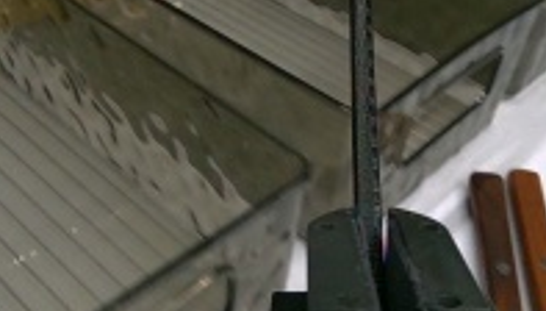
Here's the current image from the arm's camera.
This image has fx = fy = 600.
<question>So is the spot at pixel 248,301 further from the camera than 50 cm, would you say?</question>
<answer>No</answer>
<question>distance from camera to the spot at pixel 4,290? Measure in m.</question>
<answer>Roughly 0.228 m</answer>
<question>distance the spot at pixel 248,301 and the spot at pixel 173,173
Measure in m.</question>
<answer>Roughly 0.073 m</answer>
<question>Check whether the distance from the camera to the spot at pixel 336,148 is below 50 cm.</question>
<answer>Yes</answer>
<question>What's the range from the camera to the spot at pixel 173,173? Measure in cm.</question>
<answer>Roughly 24.7 cm</answer>
